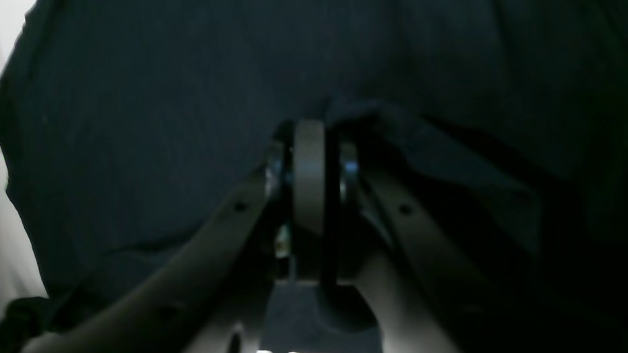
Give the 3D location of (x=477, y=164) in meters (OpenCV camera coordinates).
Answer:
(0.057, -0.004, 0.126)

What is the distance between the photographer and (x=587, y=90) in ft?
0.363

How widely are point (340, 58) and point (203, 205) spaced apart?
0.483 ft

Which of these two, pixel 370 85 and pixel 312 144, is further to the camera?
pixel 370 85

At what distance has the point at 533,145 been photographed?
0.396 ft

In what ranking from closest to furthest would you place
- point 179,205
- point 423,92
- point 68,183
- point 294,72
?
point 423,92 → point 294,72 → point 179,205 → point 68,183

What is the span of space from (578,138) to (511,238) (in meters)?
0.039

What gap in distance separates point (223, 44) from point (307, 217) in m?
0.163

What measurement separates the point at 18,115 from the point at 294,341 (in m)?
0.477

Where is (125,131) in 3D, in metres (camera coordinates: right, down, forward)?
(-0.157, -0.038, 0.311)

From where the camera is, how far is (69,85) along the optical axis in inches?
14.38

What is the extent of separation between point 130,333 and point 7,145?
0.624 meters

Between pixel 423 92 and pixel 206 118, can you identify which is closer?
pixel 423 92

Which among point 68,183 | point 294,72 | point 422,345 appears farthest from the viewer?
point 68,183

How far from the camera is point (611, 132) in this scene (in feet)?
0.354

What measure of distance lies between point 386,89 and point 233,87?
107 mm

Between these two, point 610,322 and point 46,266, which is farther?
point 46,266

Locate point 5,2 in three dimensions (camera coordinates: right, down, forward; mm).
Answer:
(-361, -204, 438)

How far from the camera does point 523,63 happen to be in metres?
0.120

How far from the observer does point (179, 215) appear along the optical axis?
0.286m

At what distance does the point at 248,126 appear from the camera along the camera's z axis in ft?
0.726

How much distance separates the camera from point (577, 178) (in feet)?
0.378

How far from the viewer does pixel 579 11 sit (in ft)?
0.357
